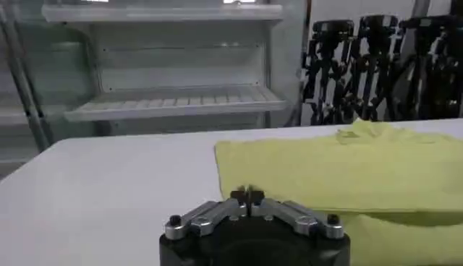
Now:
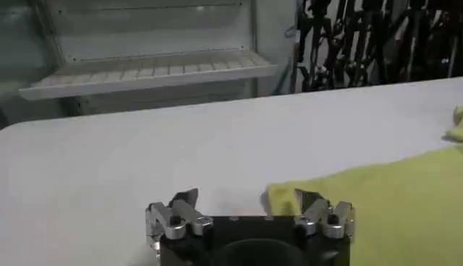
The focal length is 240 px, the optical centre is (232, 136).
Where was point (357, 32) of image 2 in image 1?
[365, 73]
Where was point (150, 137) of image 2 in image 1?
[166, 156]
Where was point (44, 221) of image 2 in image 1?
[85, 208]
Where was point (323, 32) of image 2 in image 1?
[331, 72]
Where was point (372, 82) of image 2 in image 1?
[381, 119]
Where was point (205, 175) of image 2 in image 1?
[205, 186]
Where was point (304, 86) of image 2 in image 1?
[313, 120]
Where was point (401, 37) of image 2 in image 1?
[411, 79]
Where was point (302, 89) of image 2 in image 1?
[311, 123]
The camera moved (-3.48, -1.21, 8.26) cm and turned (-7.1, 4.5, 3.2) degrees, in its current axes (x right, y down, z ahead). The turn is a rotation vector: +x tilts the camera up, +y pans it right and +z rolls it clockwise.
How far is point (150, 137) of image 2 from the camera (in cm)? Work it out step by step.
Match in image 1: (166, 156)
Lens distortion: small
Corrected for the turn = (166, 156) rotated by (7.1, -4.5, -3.2) degrees = (146, 131)
Disparity in y = 131 - 137 = -6 px, too small to triangulate
Depth: about 35.5 cm
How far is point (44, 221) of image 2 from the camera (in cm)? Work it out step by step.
Match in image 1: (85, 208)
Lens distortion: small
Corrected for the turn = (85, 208) rotated by (7.1, -4.5, -3.2) degrees = (67, 188)
Disparity in y = 188 - 221 = -33 px
Pixels from centre = 188 - 136 = 52 px
Depth = (focal length * move down - pixels from centre * move ahead) / disparity = (240 * (-1.21) - 52 * 8.26) / (-33) = (-290.4 - 429.52) / (-33) = -719.92 / (-33) = 21.8 cm
